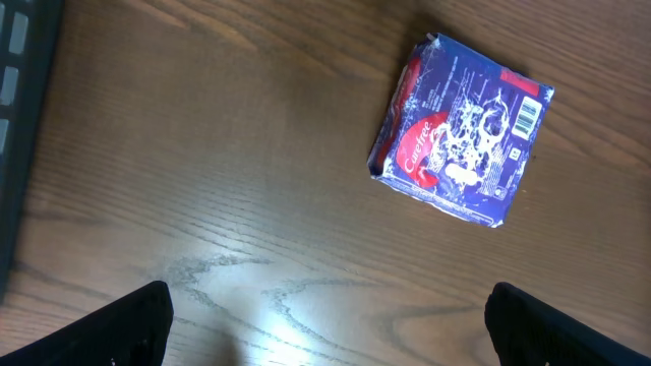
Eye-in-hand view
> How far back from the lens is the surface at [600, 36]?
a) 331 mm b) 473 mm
a
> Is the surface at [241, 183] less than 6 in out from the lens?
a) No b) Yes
a
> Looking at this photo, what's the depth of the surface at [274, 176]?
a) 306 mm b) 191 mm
a
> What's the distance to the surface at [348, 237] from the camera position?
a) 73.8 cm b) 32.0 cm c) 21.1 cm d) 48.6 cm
b
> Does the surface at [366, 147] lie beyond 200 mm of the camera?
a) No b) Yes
b
